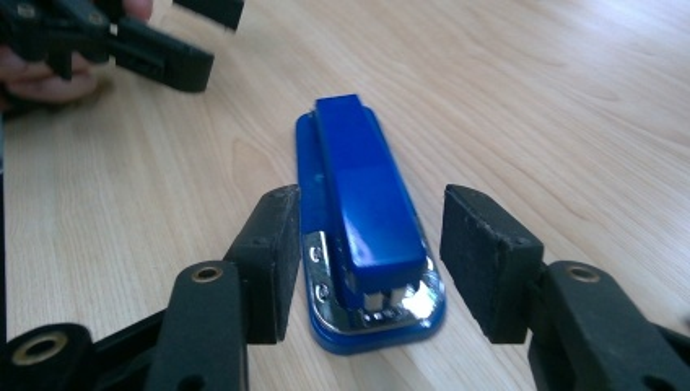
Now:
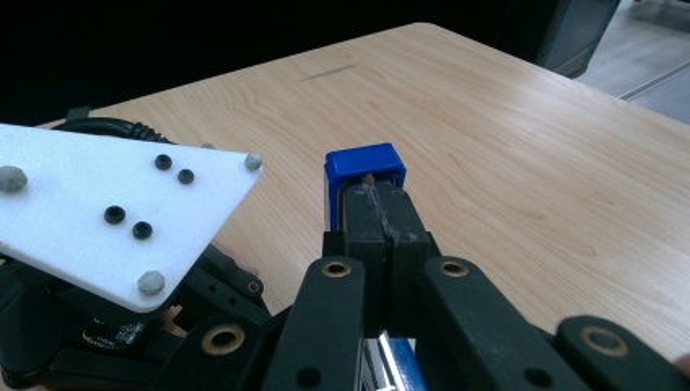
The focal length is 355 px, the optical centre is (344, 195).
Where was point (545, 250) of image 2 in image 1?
[560, 94]
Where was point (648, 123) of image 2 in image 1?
out of view
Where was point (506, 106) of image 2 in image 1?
out of view
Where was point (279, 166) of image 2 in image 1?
[282, 16]
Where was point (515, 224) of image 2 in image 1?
[530, 70]
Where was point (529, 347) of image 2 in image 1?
on the gripper
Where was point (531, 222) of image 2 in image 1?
[549, 69]
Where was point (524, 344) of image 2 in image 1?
on the gripper
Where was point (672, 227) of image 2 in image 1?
out of view
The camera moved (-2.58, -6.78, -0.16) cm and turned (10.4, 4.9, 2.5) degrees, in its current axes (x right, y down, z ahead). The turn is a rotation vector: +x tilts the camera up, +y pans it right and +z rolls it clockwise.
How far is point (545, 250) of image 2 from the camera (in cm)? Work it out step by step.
Match in image 1: (560, 94)
Lens distortion: small
Without the rotation = (560, 94) rotated by (-10.4, -4.9, -2.5) degrees = (511, 156)
Shift in y = 156 - 250 = -94 px
Pixels from centre = 156 - 195 = -39 px
Depth = (focal length * move down - pixels from centre * move ahead) / shift = (355 * (-6.78) - (-39) * (-0.16)) / (-94) = (-2406.9 - 6.24) / (-94) = -2413.14 / (-94) = 25.7 cm
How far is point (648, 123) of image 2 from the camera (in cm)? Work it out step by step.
Match in image 1: out of view, so can't triangulate
Estimated depth: about 37.2 cm
